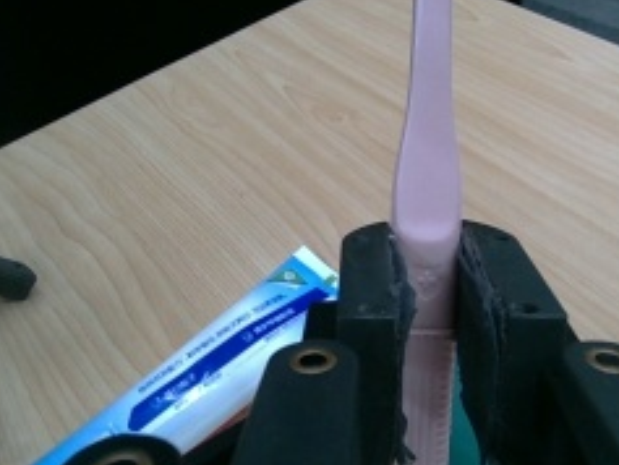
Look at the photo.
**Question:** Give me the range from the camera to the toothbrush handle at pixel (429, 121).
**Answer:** Around 9 cm.

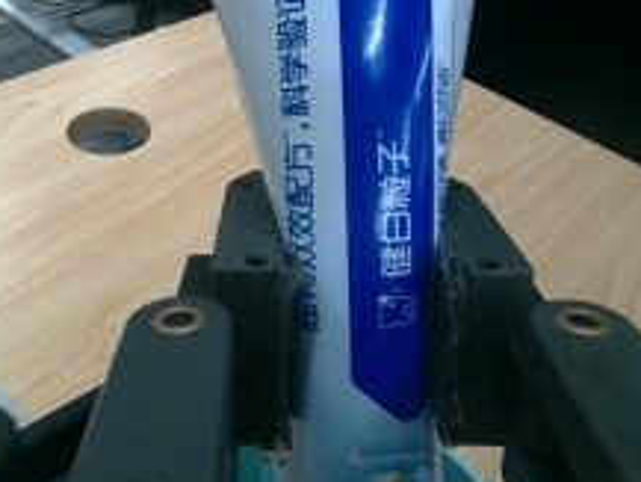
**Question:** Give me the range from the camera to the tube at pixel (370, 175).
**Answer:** Around 8 cm.

